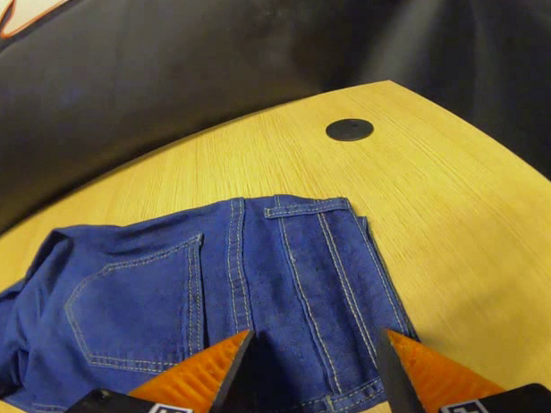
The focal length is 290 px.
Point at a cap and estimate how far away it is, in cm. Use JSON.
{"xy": [349, 129], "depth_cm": 34.5}
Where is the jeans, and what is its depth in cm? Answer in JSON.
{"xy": [279, 288], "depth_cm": 18.6}
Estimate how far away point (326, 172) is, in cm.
29.4
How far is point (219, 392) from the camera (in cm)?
8.7
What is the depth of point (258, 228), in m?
0.227
